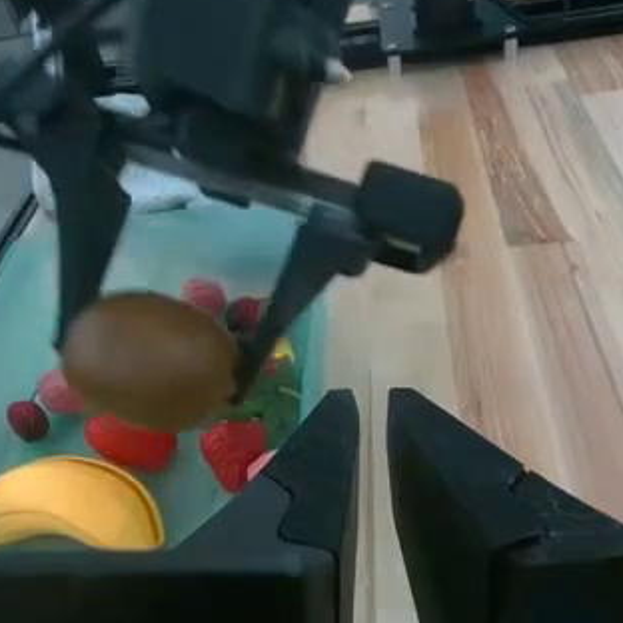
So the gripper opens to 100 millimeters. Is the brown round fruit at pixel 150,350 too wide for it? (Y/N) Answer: N.
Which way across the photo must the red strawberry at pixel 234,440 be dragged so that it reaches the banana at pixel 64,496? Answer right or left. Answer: left
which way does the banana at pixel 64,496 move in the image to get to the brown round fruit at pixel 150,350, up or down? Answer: up
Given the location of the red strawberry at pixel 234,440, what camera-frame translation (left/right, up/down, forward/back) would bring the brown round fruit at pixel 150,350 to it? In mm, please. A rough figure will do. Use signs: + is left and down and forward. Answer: [-25, +40, +39]
